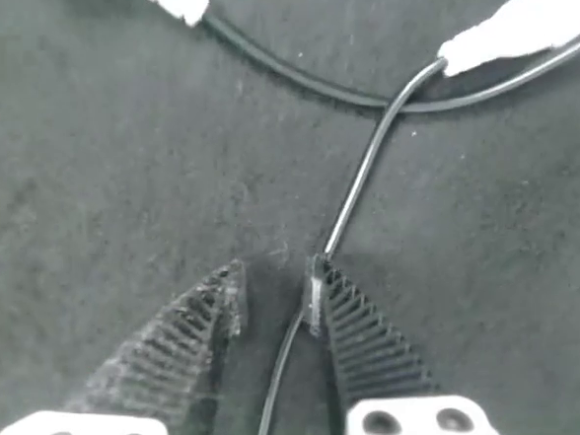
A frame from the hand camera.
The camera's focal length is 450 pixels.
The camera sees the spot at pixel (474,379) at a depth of 144 millimetres.
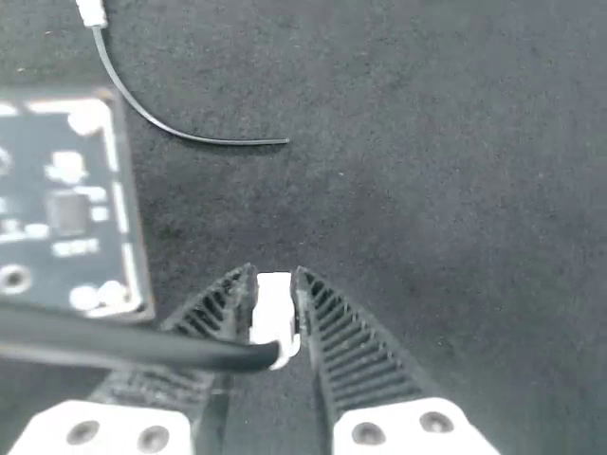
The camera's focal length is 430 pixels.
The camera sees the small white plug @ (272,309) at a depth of 124 millimetres.
